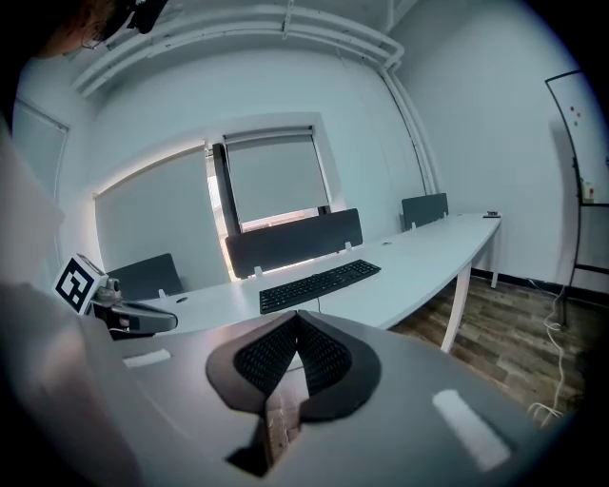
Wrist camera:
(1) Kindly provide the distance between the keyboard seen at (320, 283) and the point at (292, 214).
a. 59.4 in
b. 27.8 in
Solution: b
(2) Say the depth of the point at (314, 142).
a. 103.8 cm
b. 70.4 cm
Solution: a
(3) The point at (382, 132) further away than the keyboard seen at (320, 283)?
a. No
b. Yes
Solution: b
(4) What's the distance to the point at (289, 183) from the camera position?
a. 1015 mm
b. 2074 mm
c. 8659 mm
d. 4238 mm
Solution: a
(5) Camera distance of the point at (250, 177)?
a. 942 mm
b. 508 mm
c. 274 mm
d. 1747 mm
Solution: a
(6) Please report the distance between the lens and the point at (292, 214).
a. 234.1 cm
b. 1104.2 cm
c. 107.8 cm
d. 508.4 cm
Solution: c
